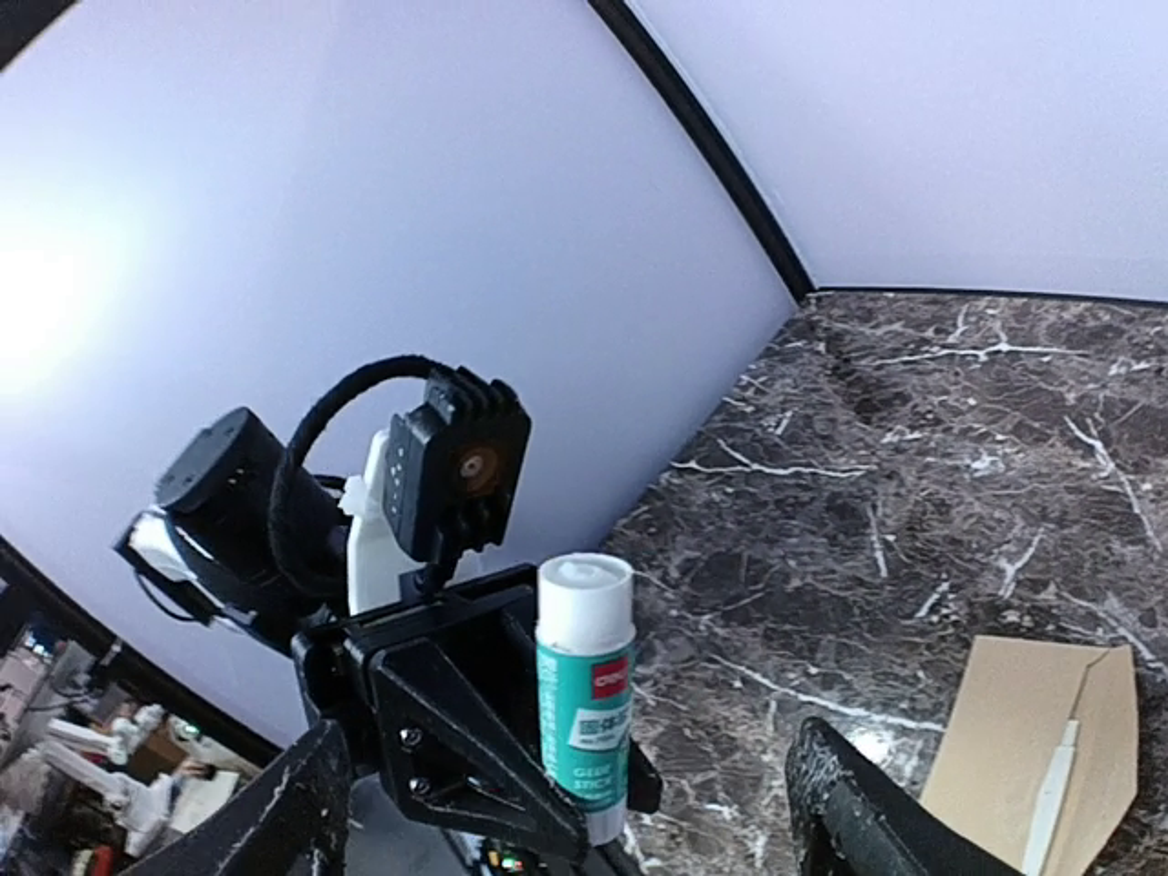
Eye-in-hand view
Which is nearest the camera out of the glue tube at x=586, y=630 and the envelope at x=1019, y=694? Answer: glue tube
